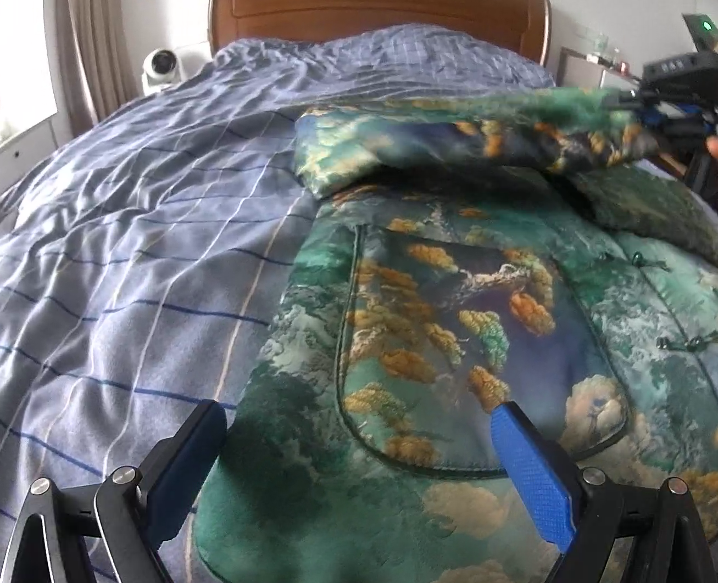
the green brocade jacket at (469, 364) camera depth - 141 mm.
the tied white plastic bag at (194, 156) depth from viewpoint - Not in view.
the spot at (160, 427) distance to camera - 129 mm.
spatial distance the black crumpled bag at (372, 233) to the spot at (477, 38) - Can't see any black crumpled bag.
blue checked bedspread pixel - (112, 254)
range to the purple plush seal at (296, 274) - Not in frame.
